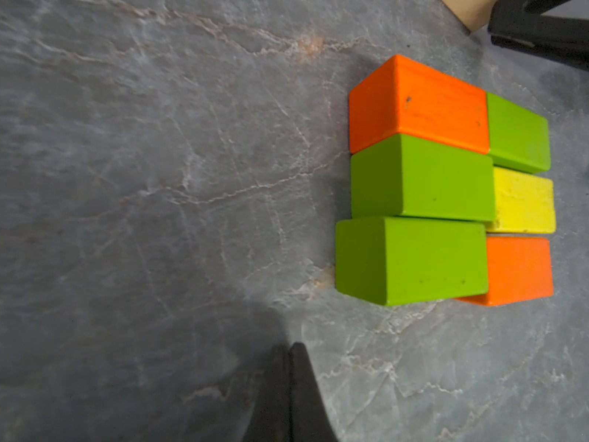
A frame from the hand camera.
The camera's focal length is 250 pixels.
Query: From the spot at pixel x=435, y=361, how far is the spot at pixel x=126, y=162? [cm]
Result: 17.0 cm
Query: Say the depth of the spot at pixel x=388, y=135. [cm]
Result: 10.0 cm
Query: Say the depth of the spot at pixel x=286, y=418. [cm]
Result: 6.5 cm
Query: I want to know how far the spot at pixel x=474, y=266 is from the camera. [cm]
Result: 11.0 cm
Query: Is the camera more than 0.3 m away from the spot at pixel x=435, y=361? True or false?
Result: False
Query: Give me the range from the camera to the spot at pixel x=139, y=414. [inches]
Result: 3.0 in
